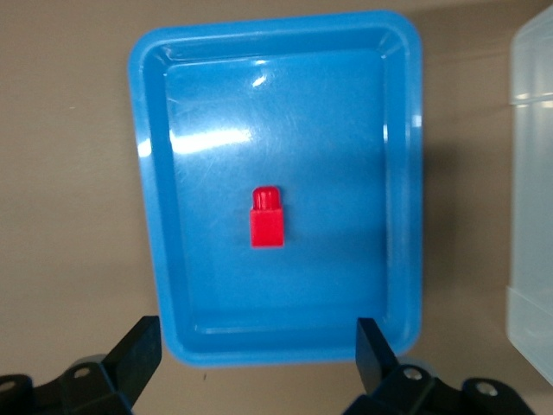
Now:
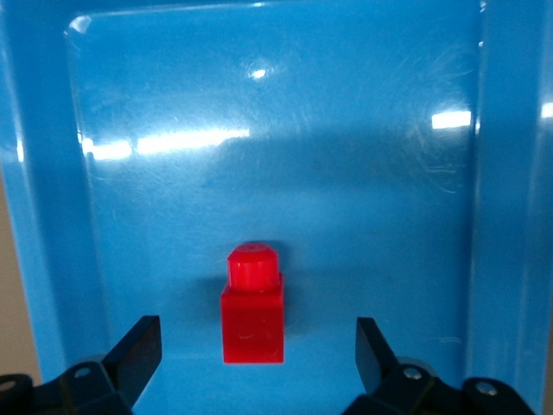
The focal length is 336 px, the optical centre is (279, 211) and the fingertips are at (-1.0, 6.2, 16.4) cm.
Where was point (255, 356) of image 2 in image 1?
[268, 242]
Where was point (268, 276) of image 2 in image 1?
[274, 200]
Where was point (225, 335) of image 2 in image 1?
[252, 231]
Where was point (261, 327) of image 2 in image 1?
[271, 226]
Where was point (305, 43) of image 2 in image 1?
[291, 77]
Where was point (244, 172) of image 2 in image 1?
[260, 147]
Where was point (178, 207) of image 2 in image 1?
[223, 167]
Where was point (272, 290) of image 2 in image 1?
[276, 207]
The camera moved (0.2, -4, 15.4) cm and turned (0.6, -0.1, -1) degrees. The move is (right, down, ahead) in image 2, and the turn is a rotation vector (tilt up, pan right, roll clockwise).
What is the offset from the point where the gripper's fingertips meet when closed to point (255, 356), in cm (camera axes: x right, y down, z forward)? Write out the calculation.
Match in image 1: (268, 242)
Lens distortion: small
Corrected for the turn = (268, 242) rotated by (-0.6, 0.1, 1) degrees = (268, 245)
Parallax in y = 245 − 356 = -111 px
Pixels from centre = 245 − 211 = 34 px
Depth = (focal length × move down − pixels from centre × move ahead) ÷ parallax = (336 × (-4) − 34 × 15.4) ÷ (-111) = (-1344 − 523.6) ÷ (-111) = -1867.6 ÷ (-111) = 16.8 cm
Right of the camera = (x − centre x) × depth ÷ focal length = (255 − 279) × 16.8 ÷ 336 = -1.2 cm
Down from the camera = (y − centre y) × depth ÷ focal length = (356 − 211) × 16.8 ÷ 336 = 7.2 cm
Offset = (right, down, depth) − fingertips = (-1.2, 7.2, 16.8) − (-1.0, 6.2, 16.4) = (-0.2, 1.0, 0.4) cm
Is that point where the fingertips would close? maybe
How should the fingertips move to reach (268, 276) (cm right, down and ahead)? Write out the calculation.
Match in image 1: (274, 200)
Lens distortion: small
Corrected for the turn = (274, 200) rotated by (-0.6, 0.1, 1) degrees = (275, 203)
Parallax in y = 203 − 276 = -73 px
Pixels from centre = 203 − 211 = -8 px
Depth = (focal length × move down − pixels from centre × move ahead) ÷ parallax = (336 × (-4) − (-8) × 15.4) ÷ (-73) = (-1344 − (-123.2)) ÷ (-73) = -1220.8 ÷ (-73) = 16.7 cm
Right of the camera = (x − centre x) × depth ÷ focal length = (268 − 279) × 16.7 ÷ 336 = -0.5 cm
Down from the camera = (y − centre y) × depth ÷ focal length = (276 − 211) × 16.7 ÷ 336 = 3.2 cm
Offset = (right, down, depth) − fingertips = (-0.5, 3.2, 16.7) − (-1.0, 6.2, 16.4) = (0.5, -3.0, 0.3) cm
Is that point where the fingertips would close? no
